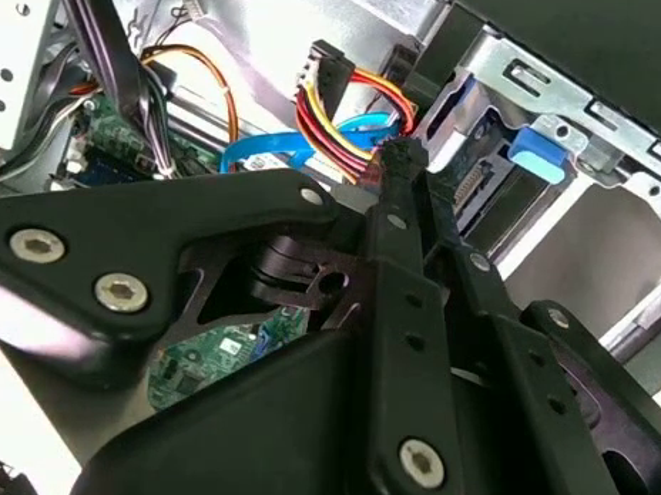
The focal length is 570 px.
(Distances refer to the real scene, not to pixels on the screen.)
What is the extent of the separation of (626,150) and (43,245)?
0.139 metres

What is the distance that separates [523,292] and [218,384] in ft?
0.789

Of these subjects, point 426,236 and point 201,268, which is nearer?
point 201,268

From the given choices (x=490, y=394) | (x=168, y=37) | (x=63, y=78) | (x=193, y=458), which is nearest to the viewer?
(x=193, y=458)

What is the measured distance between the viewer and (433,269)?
5.10 inches

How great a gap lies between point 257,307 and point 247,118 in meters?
0.238

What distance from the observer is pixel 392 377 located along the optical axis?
74 mm

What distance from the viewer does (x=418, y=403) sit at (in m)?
0.071

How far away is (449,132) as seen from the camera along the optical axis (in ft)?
0.578

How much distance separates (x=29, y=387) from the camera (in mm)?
67

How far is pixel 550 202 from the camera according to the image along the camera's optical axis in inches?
6.85

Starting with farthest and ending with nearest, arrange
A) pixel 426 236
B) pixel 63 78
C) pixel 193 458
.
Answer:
1. pixel 63 78
2. pixel 426 236
3. pixel 193 458

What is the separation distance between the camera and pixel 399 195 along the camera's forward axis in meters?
0.134

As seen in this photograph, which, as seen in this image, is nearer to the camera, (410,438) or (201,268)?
(410,438)

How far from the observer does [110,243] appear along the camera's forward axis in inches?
3.06

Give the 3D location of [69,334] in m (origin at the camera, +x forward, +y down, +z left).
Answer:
(0.066, 0.010, 0.030)

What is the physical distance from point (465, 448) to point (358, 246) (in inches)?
1.98

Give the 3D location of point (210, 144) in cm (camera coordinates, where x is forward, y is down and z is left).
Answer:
(33.4, -6.1, 7.0)

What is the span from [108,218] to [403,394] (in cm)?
4.8

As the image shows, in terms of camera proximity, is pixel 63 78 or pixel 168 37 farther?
pixel 168 37

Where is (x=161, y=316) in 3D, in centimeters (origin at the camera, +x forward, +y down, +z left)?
(7.2, 0.9, 2.1)

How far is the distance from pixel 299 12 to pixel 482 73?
18.3cm

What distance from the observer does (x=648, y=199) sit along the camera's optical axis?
165 millimetres
